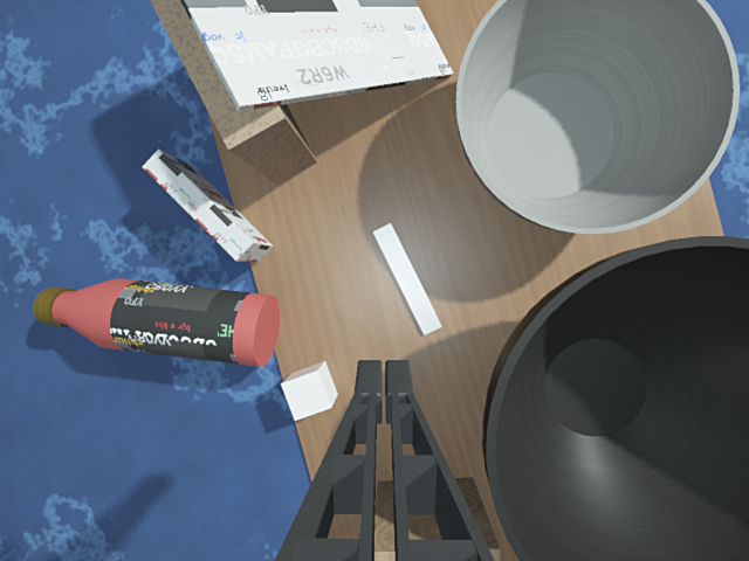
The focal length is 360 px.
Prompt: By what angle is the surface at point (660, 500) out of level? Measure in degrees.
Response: 50

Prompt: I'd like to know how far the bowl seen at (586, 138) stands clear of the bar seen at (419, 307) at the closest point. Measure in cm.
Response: 7.5

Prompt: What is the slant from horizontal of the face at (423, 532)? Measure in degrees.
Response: 90

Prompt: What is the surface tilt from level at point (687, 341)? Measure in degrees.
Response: 45

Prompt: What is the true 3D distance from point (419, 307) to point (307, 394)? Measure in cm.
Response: 10.9

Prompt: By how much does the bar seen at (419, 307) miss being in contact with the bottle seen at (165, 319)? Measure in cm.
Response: 9.2

